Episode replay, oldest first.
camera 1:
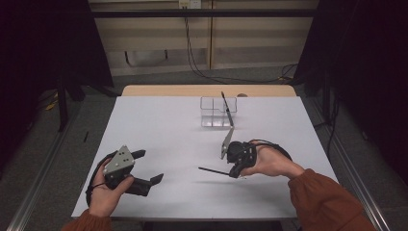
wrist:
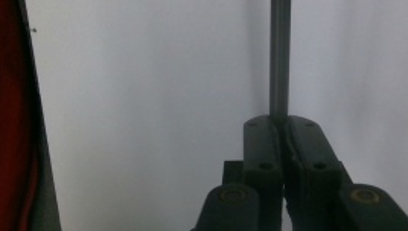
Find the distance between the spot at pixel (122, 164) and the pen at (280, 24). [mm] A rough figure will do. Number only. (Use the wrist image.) 104
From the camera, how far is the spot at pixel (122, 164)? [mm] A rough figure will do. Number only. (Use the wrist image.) 164
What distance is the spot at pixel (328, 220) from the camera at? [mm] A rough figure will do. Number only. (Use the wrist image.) 72
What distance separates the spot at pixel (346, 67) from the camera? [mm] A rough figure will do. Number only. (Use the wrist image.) 136
